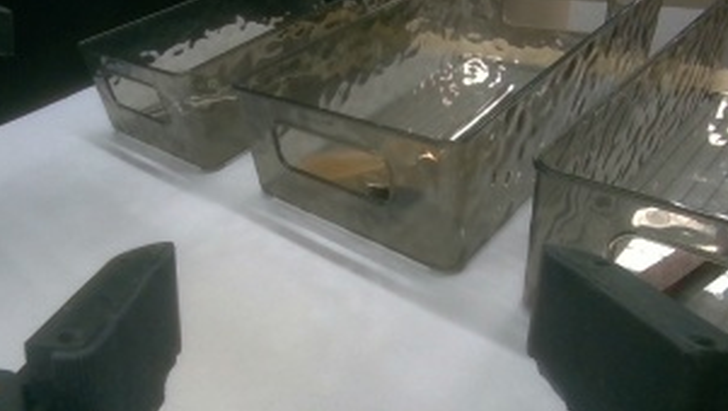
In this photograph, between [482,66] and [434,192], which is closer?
[434,192]

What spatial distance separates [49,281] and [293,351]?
166mm

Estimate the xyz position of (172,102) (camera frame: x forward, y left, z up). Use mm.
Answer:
(354, 132, 71)

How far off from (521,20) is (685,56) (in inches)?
6.57

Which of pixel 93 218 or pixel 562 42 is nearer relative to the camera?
pixel 93 218

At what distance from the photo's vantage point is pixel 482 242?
27.9cm

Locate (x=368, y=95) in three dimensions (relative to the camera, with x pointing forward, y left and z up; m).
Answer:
(0.409, -0.002, 0.083)

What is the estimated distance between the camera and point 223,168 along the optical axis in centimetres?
37.9

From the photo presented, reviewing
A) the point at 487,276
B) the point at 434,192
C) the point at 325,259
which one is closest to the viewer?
the point at 434,192

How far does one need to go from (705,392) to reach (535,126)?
0.755ft

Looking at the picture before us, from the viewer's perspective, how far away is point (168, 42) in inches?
18.63

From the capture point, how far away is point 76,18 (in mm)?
1132

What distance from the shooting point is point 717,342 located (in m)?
0.068

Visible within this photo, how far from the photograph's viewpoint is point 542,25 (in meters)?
0.446

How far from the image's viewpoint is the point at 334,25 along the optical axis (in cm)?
42.7

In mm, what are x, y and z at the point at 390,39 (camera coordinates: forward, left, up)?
(410, -19, 125)

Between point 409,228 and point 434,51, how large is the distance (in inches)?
9.51

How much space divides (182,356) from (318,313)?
0.068m

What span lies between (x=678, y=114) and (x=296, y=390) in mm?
285

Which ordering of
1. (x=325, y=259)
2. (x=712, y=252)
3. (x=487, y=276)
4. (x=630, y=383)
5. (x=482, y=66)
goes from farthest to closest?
(x=482, y=66)
(x=325, y=259)
(x=487, y=276)
(x=712, y=252)
(x=630, y=383)

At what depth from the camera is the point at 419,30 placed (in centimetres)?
43.5

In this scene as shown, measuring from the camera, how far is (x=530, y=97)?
265 millimetres

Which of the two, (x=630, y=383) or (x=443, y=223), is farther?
(x=443, y=223)
